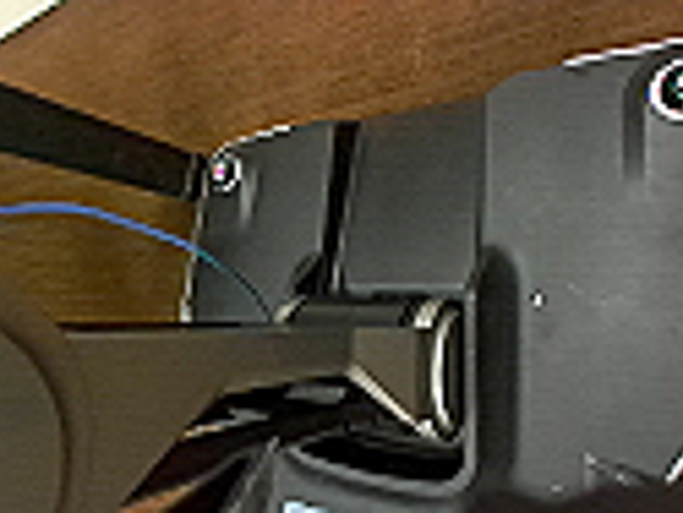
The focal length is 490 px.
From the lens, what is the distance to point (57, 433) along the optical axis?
6.07 inches

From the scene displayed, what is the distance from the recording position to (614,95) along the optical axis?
17.43 inches

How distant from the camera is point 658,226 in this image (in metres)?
0.408

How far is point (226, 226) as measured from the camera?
69.4 centimetres

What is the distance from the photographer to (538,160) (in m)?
0.467

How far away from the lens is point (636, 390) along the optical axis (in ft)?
1.292

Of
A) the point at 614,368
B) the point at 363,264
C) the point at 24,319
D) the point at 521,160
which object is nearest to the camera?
the point at 24,319

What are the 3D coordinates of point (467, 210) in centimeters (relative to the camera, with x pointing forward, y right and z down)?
(53.2, 13.6, -5.0)

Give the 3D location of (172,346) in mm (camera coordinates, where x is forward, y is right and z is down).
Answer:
(216, -73, 39)

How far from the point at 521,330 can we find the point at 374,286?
7.33 inches

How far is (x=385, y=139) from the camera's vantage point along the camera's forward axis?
0.637 metres

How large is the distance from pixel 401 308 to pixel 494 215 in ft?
0.453

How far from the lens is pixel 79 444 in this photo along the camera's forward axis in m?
0.166

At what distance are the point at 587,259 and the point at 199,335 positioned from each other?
13.66 inches

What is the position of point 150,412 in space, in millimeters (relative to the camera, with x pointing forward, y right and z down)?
(204, -78, 64)

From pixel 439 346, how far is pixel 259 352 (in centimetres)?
18.3

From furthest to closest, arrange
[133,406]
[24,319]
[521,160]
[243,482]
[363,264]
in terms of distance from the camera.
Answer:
[363,264]
[521,160]
[133,406]
[24,319]
[243,482]

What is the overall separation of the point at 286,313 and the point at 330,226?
0.539ft

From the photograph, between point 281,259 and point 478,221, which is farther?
point 281,259

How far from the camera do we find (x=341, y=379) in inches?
14.01

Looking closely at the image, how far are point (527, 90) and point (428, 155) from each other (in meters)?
0.138

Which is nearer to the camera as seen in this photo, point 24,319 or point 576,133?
point 24,319
